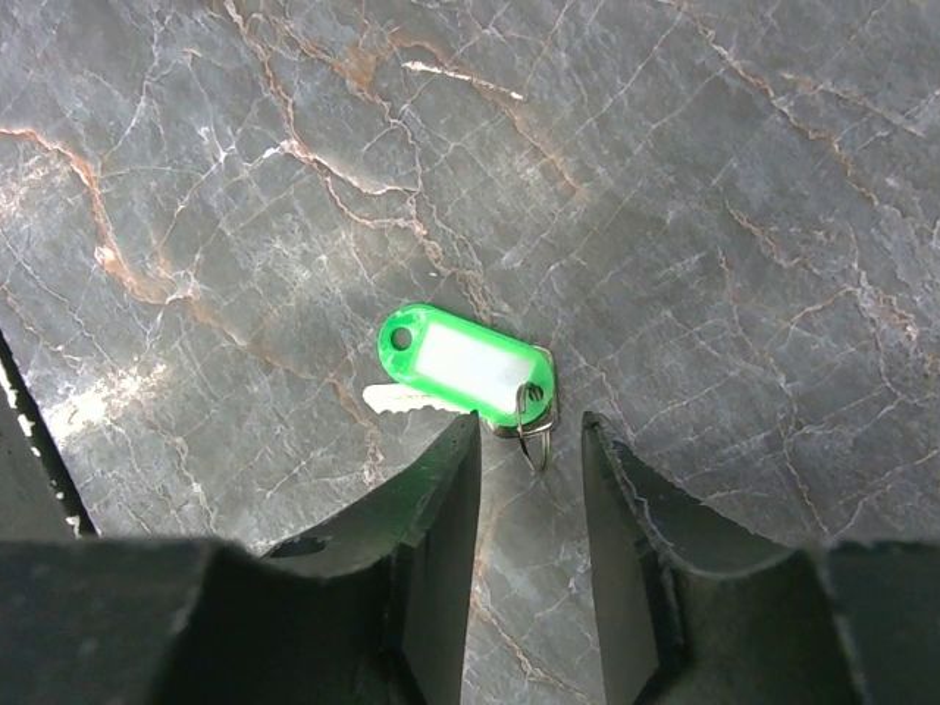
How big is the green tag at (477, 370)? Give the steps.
Real size ≈ 4.8 cm
Edges: (381, 333), (550, 399)
Size in pixels = √((550 − 381)² + (399 − 333)²) = 181 px
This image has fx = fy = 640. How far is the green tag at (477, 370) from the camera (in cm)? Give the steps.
Depth = focal length × real size ÷ size in pixels = 640 × 4.8 ÷ 181 = 17.0 cm
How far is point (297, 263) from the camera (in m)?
0.174
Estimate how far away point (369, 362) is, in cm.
17.3
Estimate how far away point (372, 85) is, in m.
0.167
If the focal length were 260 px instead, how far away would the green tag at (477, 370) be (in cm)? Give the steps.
Depth = focal length × real size ÷ size in pixels = 260 × 4.8 ÷ 181 = 6.9 cm
